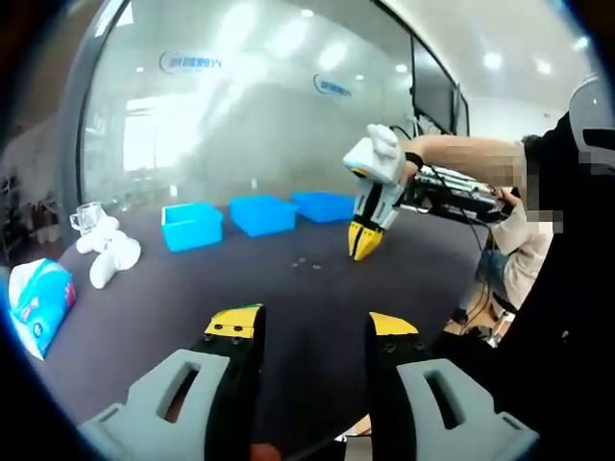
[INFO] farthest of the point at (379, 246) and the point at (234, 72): The point at (234, 72).
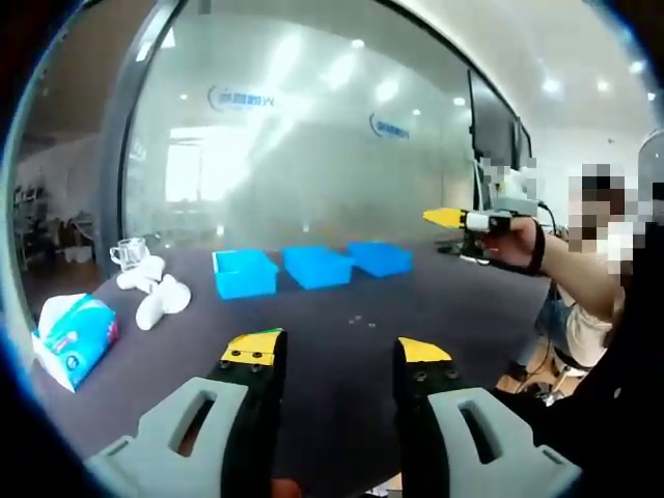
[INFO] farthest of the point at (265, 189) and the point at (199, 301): The point at (265, 189).
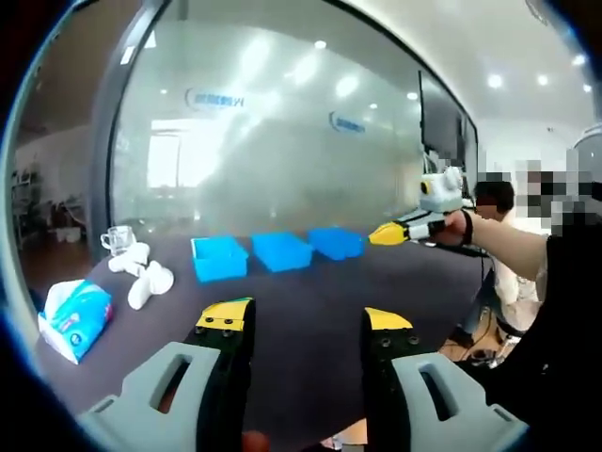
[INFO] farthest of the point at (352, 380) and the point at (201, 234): The point at (201, 234).
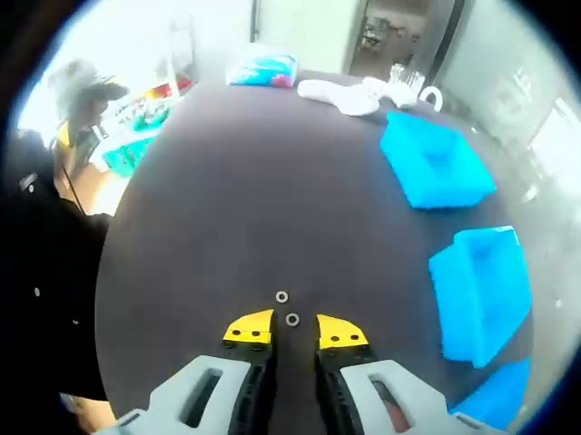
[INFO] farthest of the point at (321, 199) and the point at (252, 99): The point at (252, 99).
